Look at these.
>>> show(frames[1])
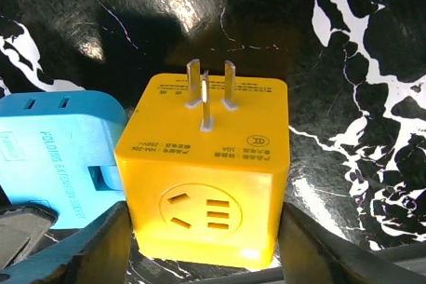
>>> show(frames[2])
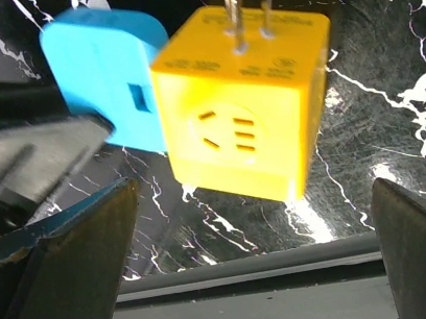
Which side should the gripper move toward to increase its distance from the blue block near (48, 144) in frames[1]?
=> right
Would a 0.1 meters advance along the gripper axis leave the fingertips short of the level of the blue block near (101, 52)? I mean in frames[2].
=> nope
